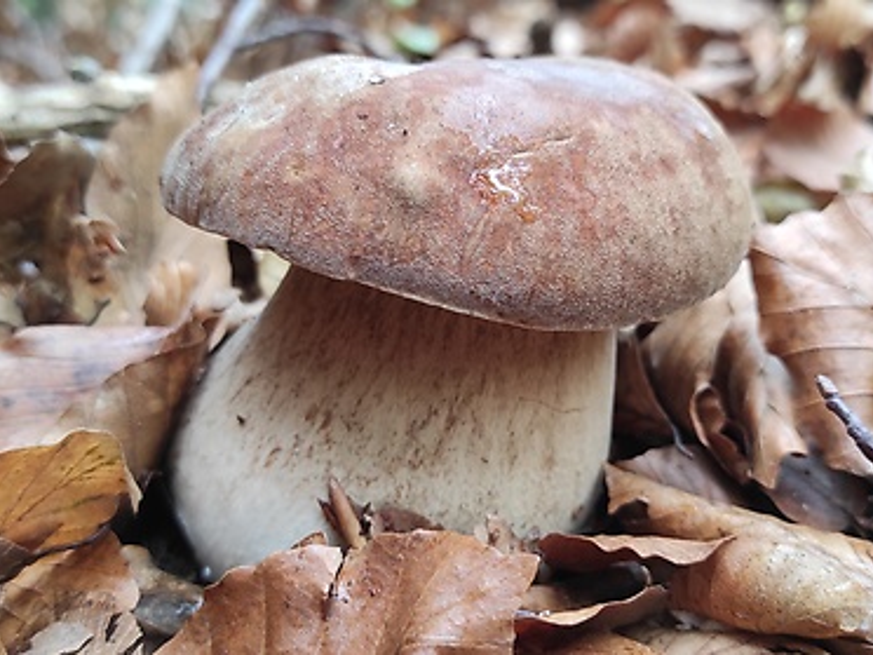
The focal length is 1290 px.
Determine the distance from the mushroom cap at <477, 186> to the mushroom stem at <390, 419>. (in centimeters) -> 5.6
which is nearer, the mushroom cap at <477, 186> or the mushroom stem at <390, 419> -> mushroom cap
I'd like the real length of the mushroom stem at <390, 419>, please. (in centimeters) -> 8.5
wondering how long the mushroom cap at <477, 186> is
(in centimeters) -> 10.0
